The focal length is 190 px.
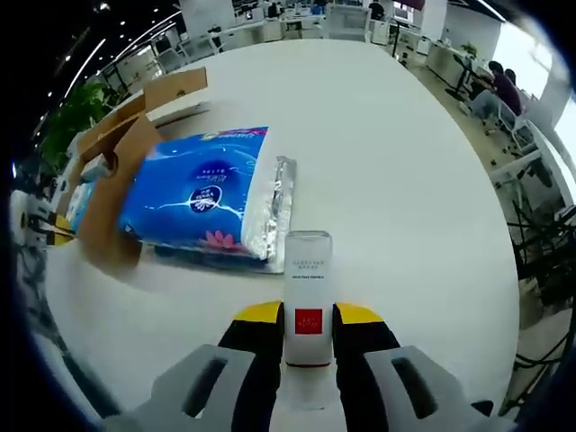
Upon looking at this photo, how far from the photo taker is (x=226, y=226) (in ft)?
0.328

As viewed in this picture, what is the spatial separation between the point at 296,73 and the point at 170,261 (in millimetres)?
417

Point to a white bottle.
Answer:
[308, 293]

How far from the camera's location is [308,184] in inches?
7.42

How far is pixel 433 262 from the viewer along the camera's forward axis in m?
0.147

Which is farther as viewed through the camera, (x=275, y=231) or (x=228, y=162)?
(x=275, y=231)

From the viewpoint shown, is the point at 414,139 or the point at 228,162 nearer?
the point at 228,162

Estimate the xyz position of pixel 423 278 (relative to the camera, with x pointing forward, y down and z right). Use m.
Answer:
(0.142, 0.054, 0.111)

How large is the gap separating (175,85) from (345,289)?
1.002ft

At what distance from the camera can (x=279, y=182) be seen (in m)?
0.171

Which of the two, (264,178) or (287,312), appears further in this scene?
(264,178)

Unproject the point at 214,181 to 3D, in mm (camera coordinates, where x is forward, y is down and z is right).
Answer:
(108, -24, -54)

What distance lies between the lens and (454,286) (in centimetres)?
13.4

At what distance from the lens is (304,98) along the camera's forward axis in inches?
10.44

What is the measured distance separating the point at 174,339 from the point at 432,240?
10.78 inches

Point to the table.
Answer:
(396, 171)

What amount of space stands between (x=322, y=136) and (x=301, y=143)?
3.0 centimetres

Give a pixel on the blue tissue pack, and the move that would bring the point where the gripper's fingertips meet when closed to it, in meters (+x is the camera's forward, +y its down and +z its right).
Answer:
(200, 199), offset (-0.023, -0.068, -0.073)

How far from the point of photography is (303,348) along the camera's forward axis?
0.090 metres

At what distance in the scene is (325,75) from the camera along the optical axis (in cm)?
31.3
